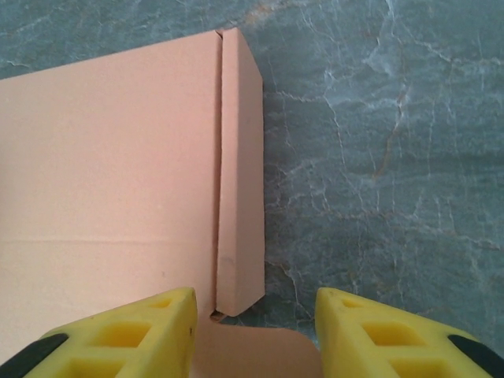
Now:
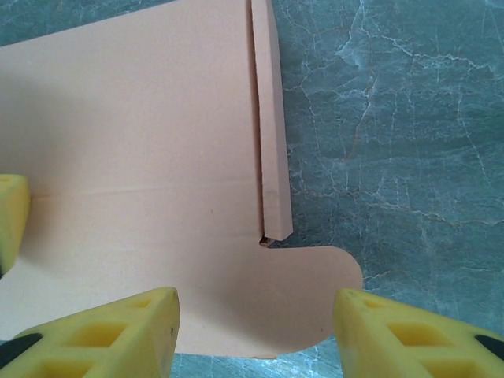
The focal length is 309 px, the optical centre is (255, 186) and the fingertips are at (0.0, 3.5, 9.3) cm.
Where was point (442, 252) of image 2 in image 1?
[500, 288]
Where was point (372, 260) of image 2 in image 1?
[410, 294]
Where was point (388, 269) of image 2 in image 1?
[431, 307]
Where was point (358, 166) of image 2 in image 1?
[391, 183]
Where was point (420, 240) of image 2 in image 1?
[470, 272]
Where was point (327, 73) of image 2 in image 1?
[354, 82]
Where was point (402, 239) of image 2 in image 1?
[447, 271]
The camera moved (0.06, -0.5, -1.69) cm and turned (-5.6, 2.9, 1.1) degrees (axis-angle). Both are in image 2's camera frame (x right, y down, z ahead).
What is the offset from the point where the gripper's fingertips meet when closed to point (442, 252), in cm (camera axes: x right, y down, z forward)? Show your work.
Same point in image 1: (500, 288)
Lens distortion: small
Corrected for the turn = (500, 288) rotated by (5.6, -2.9, -1.1) degrees = (471, 248)
Disparity in x = 471 - 442 = 29 px
Pixels from centre = 471 - 255 = 216 px
Depth = (focal length * move right - pixels from centre * move ahead) / disparity = (309 * 0.06 - 216 * (-1.69)) / 29 = (18.54 - (-365.04)) / 29 = 383.58 / 29 = 13.2 cm
Right of the camera = (x - centre x) * depth / focal length = (442 - 255) * 13.2 / 309 = 8.0 cm
Down from the camera = (y - centre y) * depth / focal length = (252 - 186) * 13.2 / 309 = 2.8 cm
Offset = (right, down, depth) - fingertips = (8.0, 2.8, 13.2) - (0.0, 3.5, 9.3) = (8.0, -0.7, 3.9) cm
Is that point where the fingertips would close? no
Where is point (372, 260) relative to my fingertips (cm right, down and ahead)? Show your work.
Same point in image 1: (410, 294)
Lens distortion: small
Corrected for the turn = (410, 294) rotated by (5.6, -2.9, -1.1) degrees = (389, 256)
Disparity in x = 389 - 372 = 17 px
Pixels from centre = 389 - 255 = 134 px
Depth = (focal length * move right - pixels from centre * move ahead) / disparity = (309 * 0.06 - 134 * (-1.69)) / 17 = (18.54 - (-226.46)) / 17 = 245 / 17 = 14.4 cm
Right of the camera = (x - centre x) * depth / focal length = (372 - 255) * 14.4 / 309 = 5.5 cm
Down from the camera = (y - centre y) * depth / focal length = (260 - 186) * 14.4 / 309 = 3.4 cm
Offset = (right, down, depth) - fingertips = (5.5, 3.4, 14.4) - (0.0, 3.5, 9.3) = (5.5, -0.1, 5.1) cm
Is that point where the fingertips would close? no
